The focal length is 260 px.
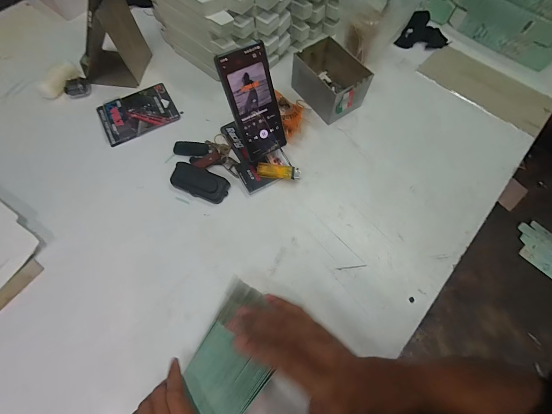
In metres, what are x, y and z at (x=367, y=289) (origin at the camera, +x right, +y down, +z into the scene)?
(0.150, 0.136, 0.423)

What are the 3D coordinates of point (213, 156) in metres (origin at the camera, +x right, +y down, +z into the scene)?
(-0.122, -0.098, 0.502)

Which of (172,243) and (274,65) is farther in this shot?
(274,65)

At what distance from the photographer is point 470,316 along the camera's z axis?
39.87 inches

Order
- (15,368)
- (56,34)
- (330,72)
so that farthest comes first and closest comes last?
(56,34) > (330,72) > (15,368)

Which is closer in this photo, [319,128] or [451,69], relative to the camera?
[319,128]

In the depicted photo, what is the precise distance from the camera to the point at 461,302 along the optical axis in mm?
1031

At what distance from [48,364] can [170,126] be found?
45.3 cm

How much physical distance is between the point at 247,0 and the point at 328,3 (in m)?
0.239

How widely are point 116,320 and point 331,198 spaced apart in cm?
41.4

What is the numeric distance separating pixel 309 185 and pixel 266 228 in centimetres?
11.9

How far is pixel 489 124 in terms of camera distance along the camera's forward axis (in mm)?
539

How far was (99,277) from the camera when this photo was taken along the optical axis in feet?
1.411

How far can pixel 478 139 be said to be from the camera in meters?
0.541

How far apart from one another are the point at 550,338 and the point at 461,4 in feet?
4.825

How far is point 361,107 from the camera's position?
1.863 feet

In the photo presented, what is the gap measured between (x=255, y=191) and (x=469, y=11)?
2.309 feet

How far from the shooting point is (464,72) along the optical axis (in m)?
0.642

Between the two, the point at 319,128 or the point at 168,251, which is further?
the point at 319,128

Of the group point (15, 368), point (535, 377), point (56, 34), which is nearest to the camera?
point (535, 377)

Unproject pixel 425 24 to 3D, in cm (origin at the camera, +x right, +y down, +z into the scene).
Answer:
(36.4, -44.3, 62.7)

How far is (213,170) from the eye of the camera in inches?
19.76

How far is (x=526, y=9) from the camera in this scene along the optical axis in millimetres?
568
